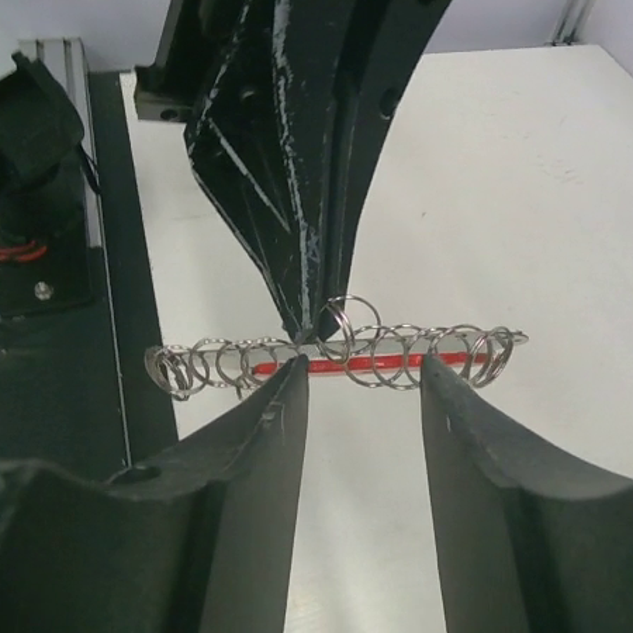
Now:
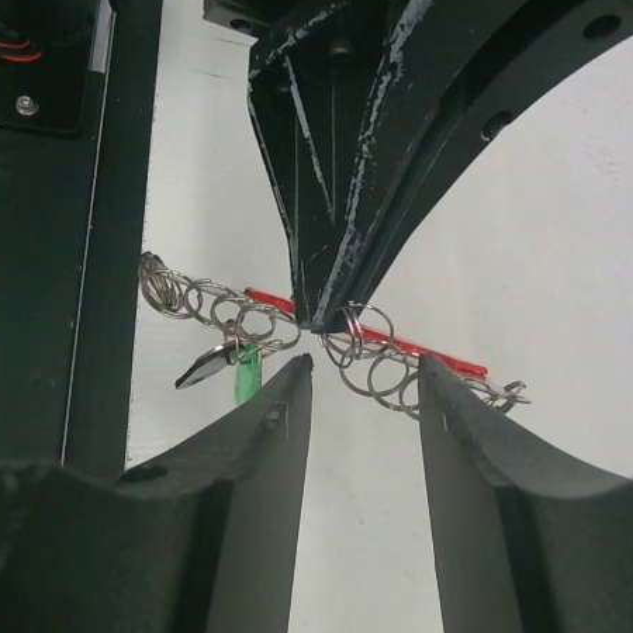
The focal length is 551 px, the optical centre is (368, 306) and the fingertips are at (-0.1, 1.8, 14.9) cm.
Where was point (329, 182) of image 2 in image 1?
[276, 201]
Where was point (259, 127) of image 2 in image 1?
[210, 191]
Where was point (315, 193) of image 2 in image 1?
[268, 217]
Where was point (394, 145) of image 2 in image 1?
[311, 139]
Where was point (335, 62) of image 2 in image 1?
[249, 109]
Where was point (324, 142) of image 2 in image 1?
[261, 174]
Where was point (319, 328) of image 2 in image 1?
[311, 332]
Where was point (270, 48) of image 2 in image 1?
[196, 120]
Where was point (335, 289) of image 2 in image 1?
[311, 287]
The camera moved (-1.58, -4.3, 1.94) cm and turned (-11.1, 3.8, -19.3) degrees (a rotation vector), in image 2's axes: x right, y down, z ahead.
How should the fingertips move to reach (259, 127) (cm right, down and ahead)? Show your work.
Match in image 1: (210, 191)
Lens distortion: small
With the camera's turn undone = (210, 191) rotated by (11.1, -3.8, 19.3) degrees = (228, 14)
Disparity in y = 14 - 127 = -113 px
Pixels from centre = 14 - 306 = -292 px
Depth = (focal length * move down - pixels from centre * move ahead) / disparity = (551 * (-4.3) - (-292) * 1.94) / (-113) = (-2369.3 - (-566.48)) / (-113) = -1802.82 / (-113) = 16.0 cm
Right of the camera = (x - centre x) * depth / focal length = (259 - 368) * 16.0 / 551 = -3.2 cm
Down from the camera = (y - centre y) * depth / focal length = (127 - 306) * 16.0 / 551 = -5.2 cm
Offset = (right, down, depth) - fingertips = (-3.2, -5.2, 16.0) - (-0.1, 1.8, 14.9) = (-3.1, -7.0, 1.1) cm
Between the fingers? no
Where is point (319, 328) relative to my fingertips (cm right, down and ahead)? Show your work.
Match in image 1: (311, 332)
Lens distortion: small
With the camera's turn undone = (311, 332) rotated by (11.1, -3.8, 19.3) degrees = (286, 199)
Disparity in y = 199 - 328 = -129 px
Pixels from centre = 199 - 306 = -107 px
Depth = (focal length * move down - pixels from centre * move ahead) / disparity = (551 * (-4.3) - (-107) * 1.94) / (-129) = (-2369.3 - (-207.58)) / (-129) = -2161.72 / (-129) = 16.8 cm
Right of the camera = (x - centre x) * depth / focal length = (319 - 368) * 16.8 / 551 = -1.5 cm
Down from the camera = (y - centre y) * depth / focal length = (328 - 306) * 16.8 / 551 = 0.7 cm
Offset = (right, down, depth) - fingertips = (-1.5, 0.7, 16.8) - (-0.1, 1.8, 14.9) = (-1.4, -1.1, 1.9) cm
Between the fingers? no
